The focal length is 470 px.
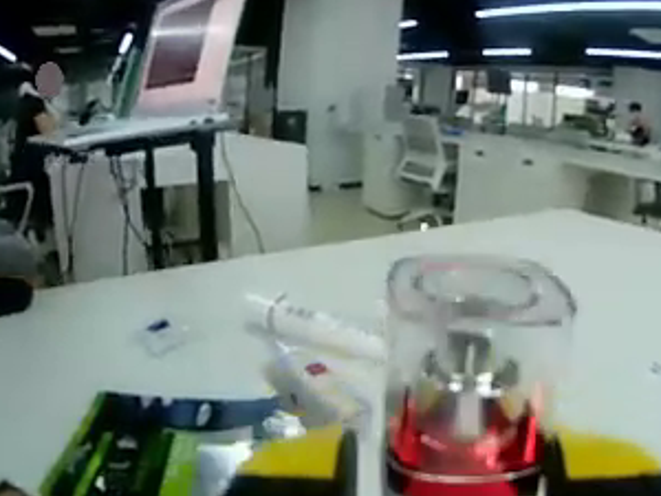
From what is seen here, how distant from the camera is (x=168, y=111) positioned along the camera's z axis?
0.749m

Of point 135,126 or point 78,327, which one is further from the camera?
point 135,126

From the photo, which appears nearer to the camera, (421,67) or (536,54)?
(536,54)

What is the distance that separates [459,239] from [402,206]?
3.078 meters

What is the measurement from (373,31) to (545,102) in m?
2.016

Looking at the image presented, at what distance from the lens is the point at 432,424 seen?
0.089 meters

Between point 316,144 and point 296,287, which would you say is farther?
point 316,144

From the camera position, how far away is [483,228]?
794mm

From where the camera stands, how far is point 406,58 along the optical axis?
5.223m

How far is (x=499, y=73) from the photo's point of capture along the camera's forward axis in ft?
14.546

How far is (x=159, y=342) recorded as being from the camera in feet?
1.299

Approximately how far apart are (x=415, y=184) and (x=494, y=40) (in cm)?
238.4

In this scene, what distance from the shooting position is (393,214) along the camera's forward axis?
3.823 meters

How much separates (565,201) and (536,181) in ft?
0.685

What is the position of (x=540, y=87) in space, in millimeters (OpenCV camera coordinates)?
(2178, -1739, 4351)

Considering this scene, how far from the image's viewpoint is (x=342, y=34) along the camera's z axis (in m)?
4.524

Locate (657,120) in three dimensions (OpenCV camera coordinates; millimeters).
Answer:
(3481, -1418, 3971)

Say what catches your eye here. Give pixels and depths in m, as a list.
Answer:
- monitor [190,54]: 0.714 m
- green packet [148,453]: 0.254 m
